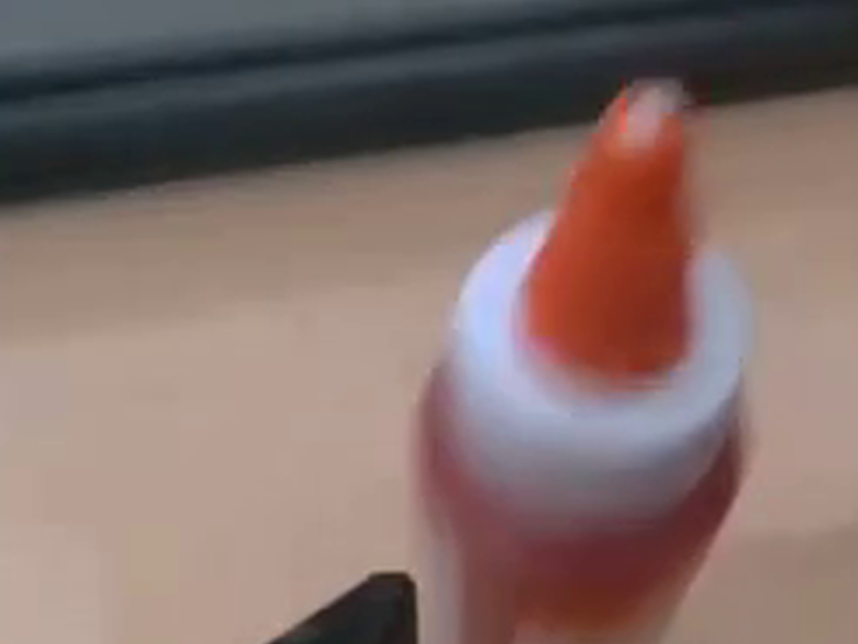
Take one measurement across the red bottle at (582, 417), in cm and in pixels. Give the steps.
True span ≈ 3.1 cm
Endpoints: (421, 408), (743, 427)
Span in the image = √((743 - 421)² + (427 - 408)²) = 323 px
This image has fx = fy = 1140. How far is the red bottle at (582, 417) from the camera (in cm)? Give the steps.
Depth = focal length × true span / span in the image = 1140 × 3.1 / 323 = 10.9 cm
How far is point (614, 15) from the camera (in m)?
0.234
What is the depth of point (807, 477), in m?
0.204
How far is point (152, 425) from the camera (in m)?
0.198
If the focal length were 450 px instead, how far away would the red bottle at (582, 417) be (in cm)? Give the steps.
Depth = focal length × true span / span in the image = 450 × 3.1 / 323 = 4.3 cm
